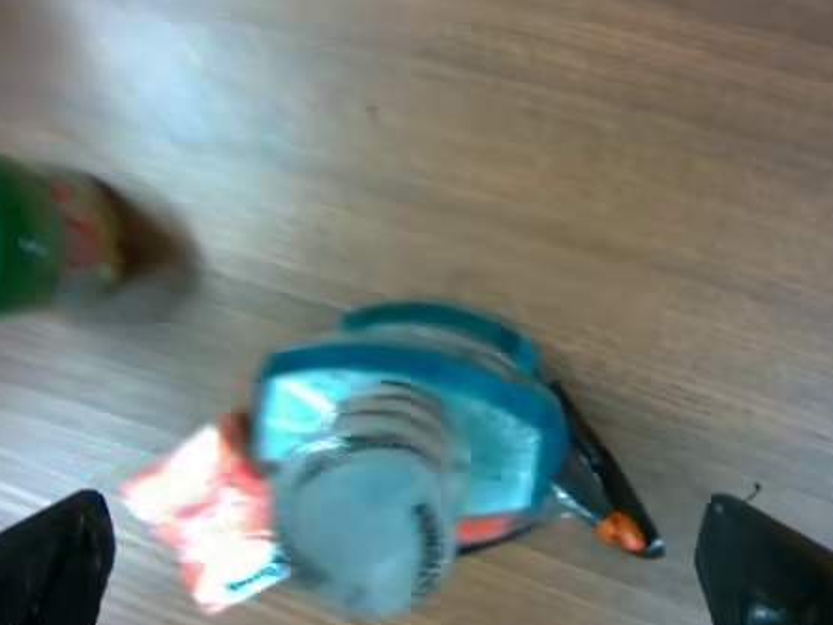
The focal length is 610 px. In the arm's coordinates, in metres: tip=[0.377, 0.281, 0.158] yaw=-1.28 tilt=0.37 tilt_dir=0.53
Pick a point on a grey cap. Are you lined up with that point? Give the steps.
Grey cap: pixel (364, 507)
Spot straight below the gripper: (407, 506)
Error right in the picture ~ -0.007 m
Error up in the picture ~ 0.000 m
Picture right, in the arm's axes = (cos(yaw), sin(yaw)) = (cos(-1.28), sin(-1.28)) = (0.287, -0.958)
Picture up, in the arm's axes = (-sin(yaw), cos(yaw)) = (0.958, 0.287)
Move = error right * picture right + error up * picture up = -0.007 * (0.287, -0.958) + 0.000 * (0.958, 0.287) = (-0.002, 0.007) m
Target = tip + move = (0.377, 0.281) + (-0.002, 0.007) = (0.375, 0.288) m
Length of the move = sqrt((-0.002)**2 + 0.007**2) = 0.007 m
Lined up (within 0.02 m)? 0.007 < 0.02, so yes
